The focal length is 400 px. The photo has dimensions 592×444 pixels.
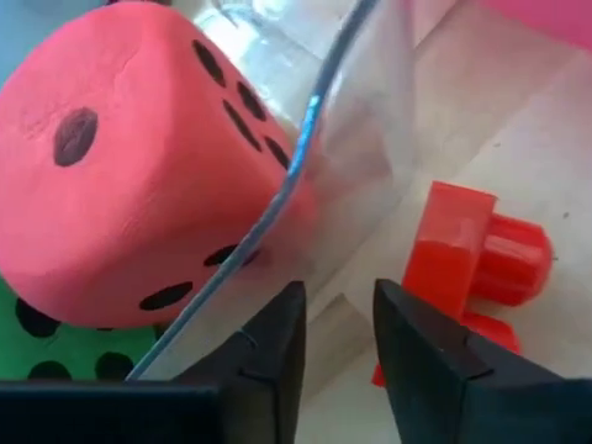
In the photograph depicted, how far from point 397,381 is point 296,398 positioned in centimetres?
2.3

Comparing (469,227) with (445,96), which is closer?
(469,227)

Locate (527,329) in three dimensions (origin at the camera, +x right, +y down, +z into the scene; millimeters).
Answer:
(76, 35, 127)

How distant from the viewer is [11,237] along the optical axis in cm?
10.4

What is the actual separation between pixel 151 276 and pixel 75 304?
1.9 cm

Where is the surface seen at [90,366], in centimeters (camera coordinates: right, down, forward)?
(-6.9, 4.9, 13.4)

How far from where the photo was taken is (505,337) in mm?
115

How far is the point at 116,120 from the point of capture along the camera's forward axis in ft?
0.310

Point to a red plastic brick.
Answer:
(468, 252)

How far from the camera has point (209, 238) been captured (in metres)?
0.103

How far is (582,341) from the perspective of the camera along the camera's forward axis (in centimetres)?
12.1

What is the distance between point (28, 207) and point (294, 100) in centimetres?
11.3

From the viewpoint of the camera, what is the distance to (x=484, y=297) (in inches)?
4.83

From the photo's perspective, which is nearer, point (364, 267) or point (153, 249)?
point (153, 249)

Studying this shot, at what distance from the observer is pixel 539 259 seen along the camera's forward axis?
111mm

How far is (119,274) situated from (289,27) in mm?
143

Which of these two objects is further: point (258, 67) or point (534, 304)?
point (258, 67)

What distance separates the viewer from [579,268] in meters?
0.125
